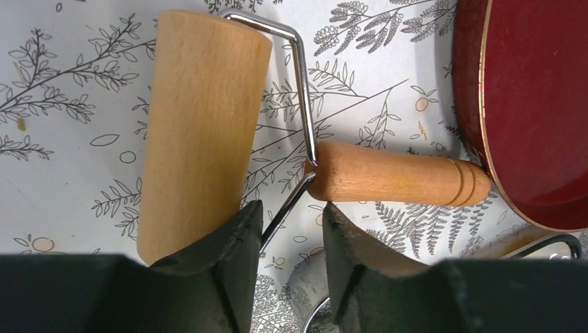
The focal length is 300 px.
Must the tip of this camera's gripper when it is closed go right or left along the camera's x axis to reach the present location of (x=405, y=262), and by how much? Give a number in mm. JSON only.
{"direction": "right", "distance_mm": 30}

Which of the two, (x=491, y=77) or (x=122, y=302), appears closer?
(x=122, y=302)

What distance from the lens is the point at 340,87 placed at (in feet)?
0.497

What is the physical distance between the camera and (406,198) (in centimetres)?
15.3

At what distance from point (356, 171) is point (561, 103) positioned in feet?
0.576

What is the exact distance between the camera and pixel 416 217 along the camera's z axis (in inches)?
7.92

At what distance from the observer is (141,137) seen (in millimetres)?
130

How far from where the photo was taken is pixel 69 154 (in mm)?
124

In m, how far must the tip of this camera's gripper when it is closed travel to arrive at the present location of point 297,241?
0.035

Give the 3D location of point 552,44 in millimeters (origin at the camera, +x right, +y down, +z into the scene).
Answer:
(158, -77, 182)

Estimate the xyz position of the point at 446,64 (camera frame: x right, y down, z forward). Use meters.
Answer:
(0.085, -0.060, 0.167)

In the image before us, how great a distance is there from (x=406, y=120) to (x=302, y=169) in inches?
2.65

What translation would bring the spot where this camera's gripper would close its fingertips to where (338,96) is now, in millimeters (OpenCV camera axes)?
(24, -56, 4)

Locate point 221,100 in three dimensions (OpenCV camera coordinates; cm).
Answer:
(-2.4, -2.3, 9.7)

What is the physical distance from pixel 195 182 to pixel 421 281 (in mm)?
83

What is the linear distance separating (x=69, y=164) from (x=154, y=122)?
0.056 meters

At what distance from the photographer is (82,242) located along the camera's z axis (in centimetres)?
13.8

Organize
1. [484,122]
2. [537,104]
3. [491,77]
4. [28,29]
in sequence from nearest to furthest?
[28,29] → [484,122] → [491,77] → [537,104]

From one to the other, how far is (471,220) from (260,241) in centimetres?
16.7

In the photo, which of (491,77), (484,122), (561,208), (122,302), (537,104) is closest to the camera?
(122,302)

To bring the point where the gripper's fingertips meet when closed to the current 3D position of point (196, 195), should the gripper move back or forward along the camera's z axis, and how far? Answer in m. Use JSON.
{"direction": "back", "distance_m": 0.043}

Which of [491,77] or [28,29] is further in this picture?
[491,77]

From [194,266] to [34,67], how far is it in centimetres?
10.5

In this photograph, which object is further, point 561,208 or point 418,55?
point 561,208

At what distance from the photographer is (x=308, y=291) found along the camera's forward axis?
6.64 inches

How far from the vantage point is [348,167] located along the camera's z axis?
13.1 centimetres

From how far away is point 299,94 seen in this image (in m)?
0.141
